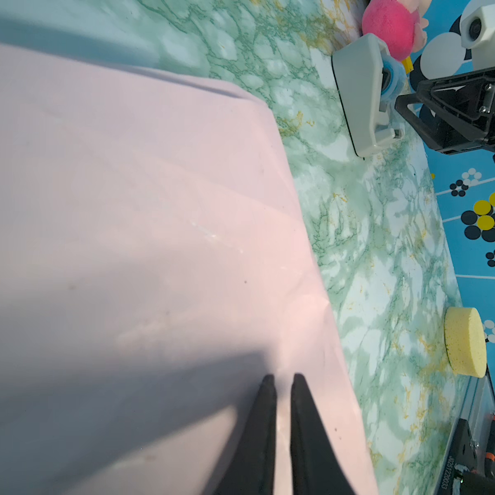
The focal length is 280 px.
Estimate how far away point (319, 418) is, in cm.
7.3
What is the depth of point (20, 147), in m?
0.08
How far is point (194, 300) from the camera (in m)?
0.09
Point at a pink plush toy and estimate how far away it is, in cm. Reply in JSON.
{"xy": [394, 21], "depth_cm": 35.6}
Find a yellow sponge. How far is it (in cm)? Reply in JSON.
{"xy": [466, 346], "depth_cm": 42.3}
